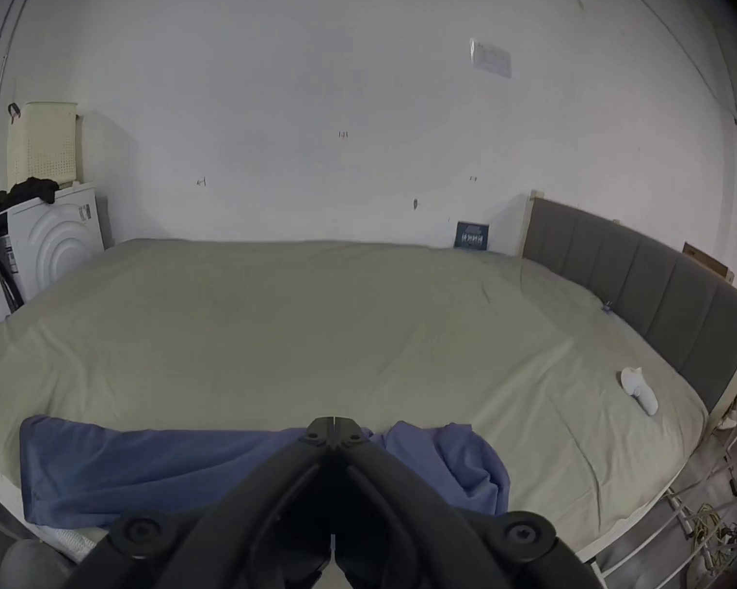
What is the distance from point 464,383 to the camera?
1.428 feet

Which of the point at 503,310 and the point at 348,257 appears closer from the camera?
the point at 503,310

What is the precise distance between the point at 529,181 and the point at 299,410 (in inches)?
57.84

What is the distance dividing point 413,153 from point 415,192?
6.94 inches

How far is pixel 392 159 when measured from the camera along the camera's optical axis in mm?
1112

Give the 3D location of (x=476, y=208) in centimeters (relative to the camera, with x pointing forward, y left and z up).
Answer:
(124.5, -53.1, 41.6)

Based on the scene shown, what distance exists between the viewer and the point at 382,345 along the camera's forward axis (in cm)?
51.2

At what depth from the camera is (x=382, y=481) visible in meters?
0.06

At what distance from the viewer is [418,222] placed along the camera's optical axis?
124.6 centimetres

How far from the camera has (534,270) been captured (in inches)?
40.23

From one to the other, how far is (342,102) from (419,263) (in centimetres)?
75.1

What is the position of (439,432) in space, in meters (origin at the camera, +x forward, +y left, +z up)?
(0.277, -0.082, -0.152)

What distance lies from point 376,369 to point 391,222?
0.91 m

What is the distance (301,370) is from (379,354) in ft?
0.47

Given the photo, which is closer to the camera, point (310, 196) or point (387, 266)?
point (387, 266)

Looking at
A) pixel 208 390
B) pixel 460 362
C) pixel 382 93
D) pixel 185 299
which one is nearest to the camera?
pixel 208 390

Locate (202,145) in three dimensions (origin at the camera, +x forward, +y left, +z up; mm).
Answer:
(963, 720, 682)

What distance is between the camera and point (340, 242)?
1.13 metres

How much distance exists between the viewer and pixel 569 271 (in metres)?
0.92

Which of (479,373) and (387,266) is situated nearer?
(479,373)

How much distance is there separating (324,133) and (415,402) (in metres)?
1.09

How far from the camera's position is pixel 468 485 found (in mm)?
208

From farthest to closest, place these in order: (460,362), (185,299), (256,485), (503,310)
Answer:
(503,310), (185,299), (460,362), (256,485)
